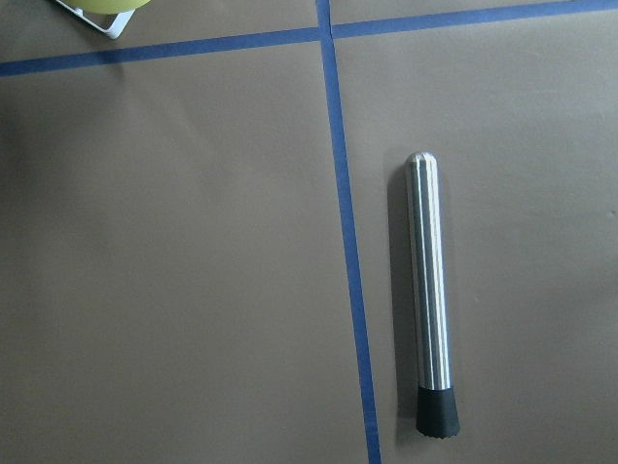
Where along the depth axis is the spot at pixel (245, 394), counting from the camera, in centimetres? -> 34.9
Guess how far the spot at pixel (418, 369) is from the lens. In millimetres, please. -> 350
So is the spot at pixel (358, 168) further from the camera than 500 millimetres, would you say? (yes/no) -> No
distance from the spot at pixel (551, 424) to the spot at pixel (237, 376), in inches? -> 9.9
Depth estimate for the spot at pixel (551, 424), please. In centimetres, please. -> 36.0
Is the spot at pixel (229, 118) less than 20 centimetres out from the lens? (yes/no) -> No
